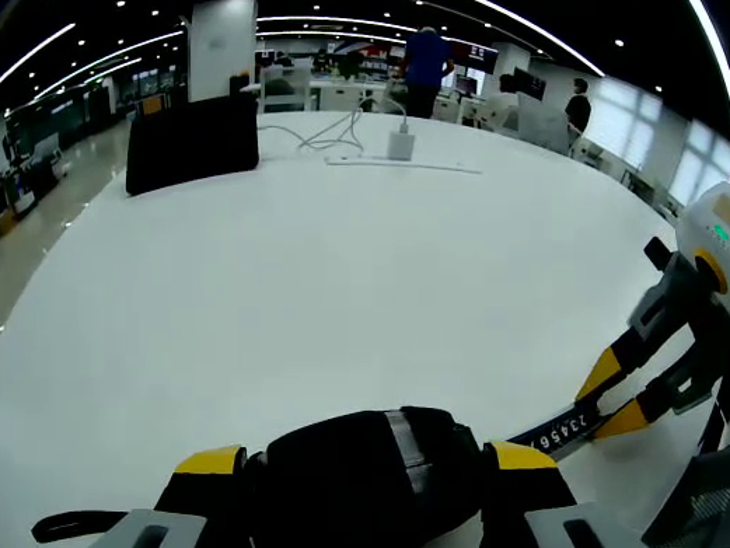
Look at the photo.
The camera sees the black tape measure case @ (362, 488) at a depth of 6.5cm.
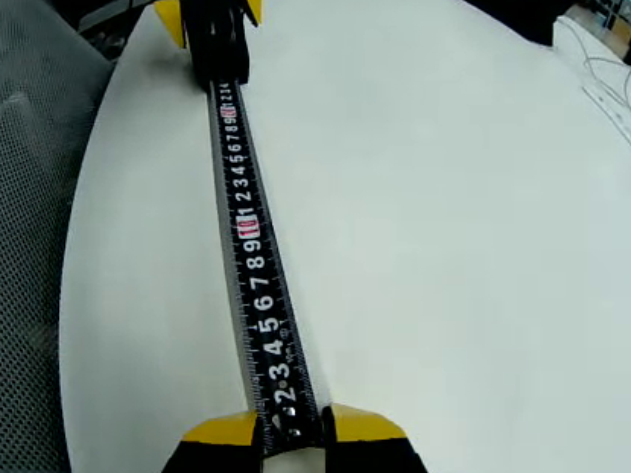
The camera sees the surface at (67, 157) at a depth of 21.3cm.
